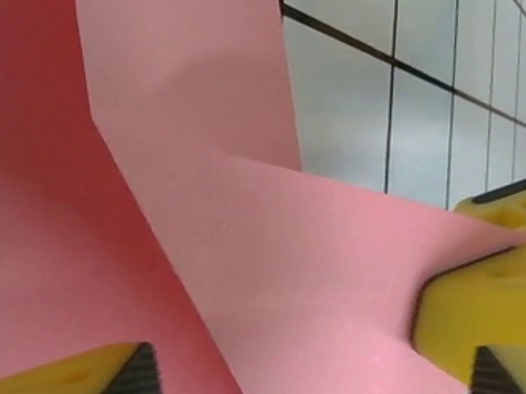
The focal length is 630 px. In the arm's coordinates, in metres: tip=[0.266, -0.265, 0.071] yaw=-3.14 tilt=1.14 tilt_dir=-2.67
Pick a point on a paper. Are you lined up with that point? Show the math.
Paper: at (8, 255)
Spot straight below the gripper: (248, 358)
Gap right in the picture ≈ -0.005 m
Gap up in the picture ≈ 0.013 m
Picture right, in the arm's axes = (cos(yaw), sin(yaw)) = (cos(-3.14), sin(-3.14)) = (-1.000, -0.002)
Picture up, in the arm's axes = (-sin(yaw), cos(yaw)) = (0.002, -1.000)
Move = gap right · picture right + gap up · picture up = -0.005 · (-1.000, -0.002) + 0.013 · (0.002, -1.000) = (0.005, -0.013) m
New position = tip + move = (0.266, -0.265) + (0.005, -0.013) = (0.271, -0.278) m
Length of the move = √(0.005² + (-0.013)²) = 0.014 m
Lined up (within 0.02 m)? 0.014 < 0.02, so yes
